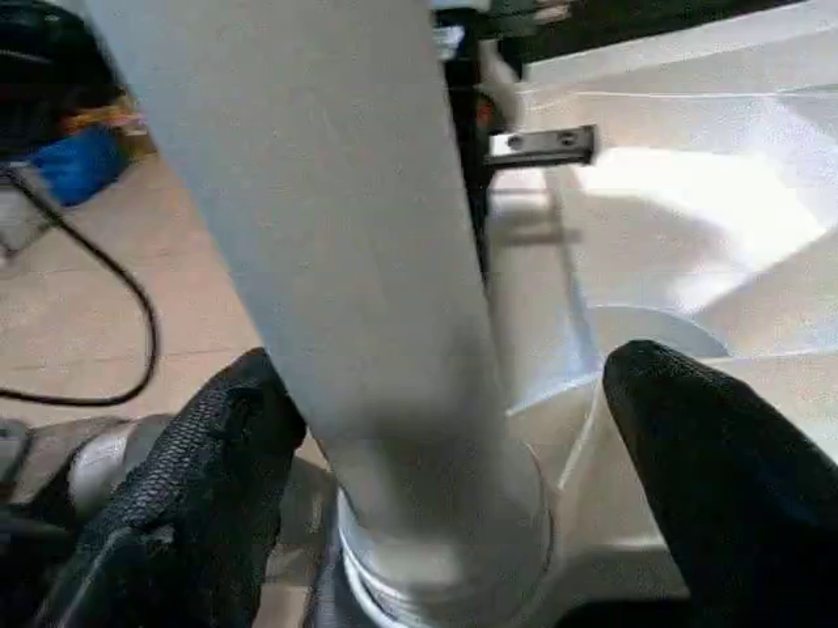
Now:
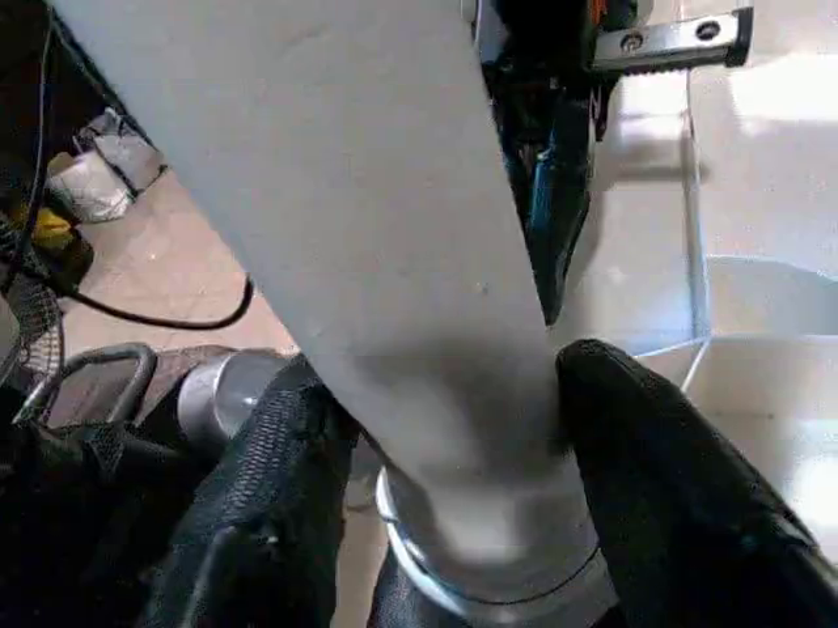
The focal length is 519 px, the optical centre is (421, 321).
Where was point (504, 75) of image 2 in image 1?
hidden
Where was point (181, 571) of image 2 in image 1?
on the gripper
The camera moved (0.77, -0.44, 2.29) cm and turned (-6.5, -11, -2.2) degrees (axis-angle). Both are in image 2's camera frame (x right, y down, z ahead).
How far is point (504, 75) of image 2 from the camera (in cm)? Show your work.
Same point in image 1: hidden, so can't triangulate
Estimated depth: about 20.5 cm
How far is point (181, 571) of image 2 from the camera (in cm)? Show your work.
Same point in image 1: it moves with the camera, so can't triangulate
Estimated depth: about 6.2 cm
